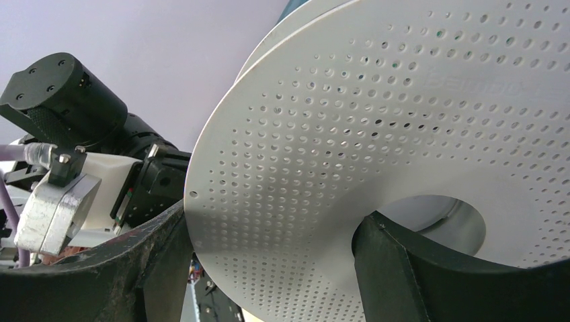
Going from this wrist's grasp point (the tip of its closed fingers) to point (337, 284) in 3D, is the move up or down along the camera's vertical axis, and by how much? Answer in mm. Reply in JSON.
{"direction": "down", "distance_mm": 36}

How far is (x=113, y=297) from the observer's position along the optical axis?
65mm

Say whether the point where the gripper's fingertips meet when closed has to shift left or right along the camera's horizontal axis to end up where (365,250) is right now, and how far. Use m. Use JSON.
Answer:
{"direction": "right", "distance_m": 0.035}

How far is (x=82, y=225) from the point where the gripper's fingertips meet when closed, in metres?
0.13

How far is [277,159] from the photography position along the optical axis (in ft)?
0.33

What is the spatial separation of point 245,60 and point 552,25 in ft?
2.33

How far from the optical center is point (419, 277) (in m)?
0.07

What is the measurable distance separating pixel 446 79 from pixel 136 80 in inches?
28.48

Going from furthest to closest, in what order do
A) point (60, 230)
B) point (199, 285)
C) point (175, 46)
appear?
point (175, 46), point (199, 285), point (60, 230)

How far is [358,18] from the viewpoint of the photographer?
8.0 centimetres

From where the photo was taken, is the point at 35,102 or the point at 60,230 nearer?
the point at 60,230

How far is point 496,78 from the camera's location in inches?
3.43

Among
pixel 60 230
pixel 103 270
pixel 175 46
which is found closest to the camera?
pixel 103 270

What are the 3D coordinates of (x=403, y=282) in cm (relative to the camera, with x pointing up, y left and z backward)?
(-3.3, -3.2, -7.9)

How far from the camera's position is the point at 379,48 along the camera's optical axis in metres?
0.08

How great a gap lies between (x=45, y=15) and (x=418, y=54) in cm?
71.0

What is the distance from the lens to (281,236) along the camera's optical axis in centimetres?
11.9

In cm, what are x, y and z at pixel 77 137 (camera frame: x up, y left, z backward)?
(2.0, 16.5, -22.9)

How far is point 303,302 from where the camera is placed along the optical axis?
14.2 cm

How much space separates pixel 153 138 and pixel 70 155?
0.10m

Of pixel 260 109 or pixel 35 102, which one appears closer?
pixel 260 109

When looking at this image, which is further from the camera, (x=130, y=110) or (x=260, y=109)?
(x=130, y=110)

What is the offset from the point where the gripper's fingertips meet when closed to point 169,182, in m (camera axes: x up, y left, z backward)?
(0.007, 0.080, -0.061)

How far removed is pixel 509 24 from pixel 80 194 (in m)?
0.21

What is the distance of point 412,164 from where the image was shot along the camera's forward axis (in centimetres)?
10.2

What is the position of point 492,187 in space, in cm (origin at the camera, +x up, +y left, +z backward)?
(-0.9, -7.7, -10.6)

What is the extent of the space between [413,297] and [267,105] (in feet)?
0.22
